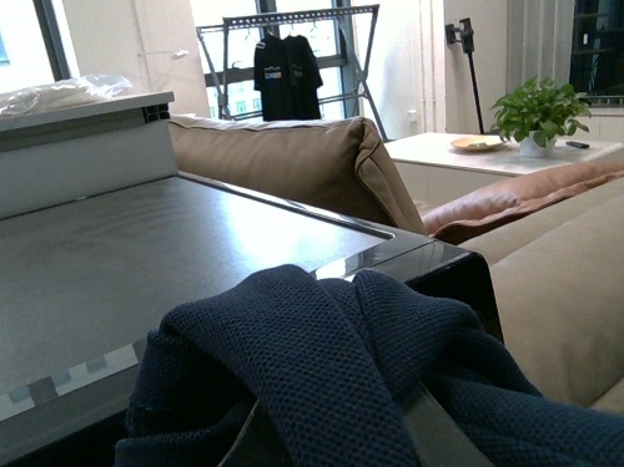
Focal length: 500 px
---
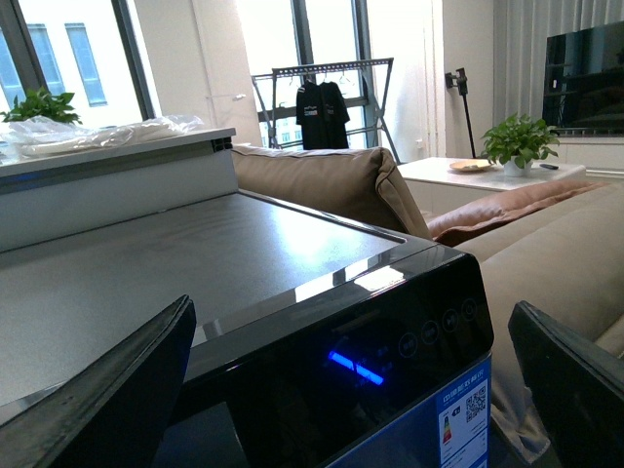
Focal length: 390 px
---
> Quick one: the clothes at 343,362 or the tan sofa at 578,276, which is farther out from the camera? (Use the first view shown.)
The tan sofa
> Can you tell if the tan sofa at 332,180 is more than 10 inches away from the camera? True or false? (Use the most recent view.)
True
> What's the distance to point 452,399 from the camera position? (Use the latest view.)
12.1 inches
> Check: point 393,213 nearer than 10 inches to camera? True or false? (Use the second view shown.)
False
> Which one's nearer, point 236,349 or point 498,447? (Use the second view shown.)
Point 236,349
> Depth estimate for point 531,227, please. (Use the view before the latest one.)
31.4 inches
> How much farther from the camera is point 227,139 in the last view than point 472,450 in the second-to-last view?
26.9 inches
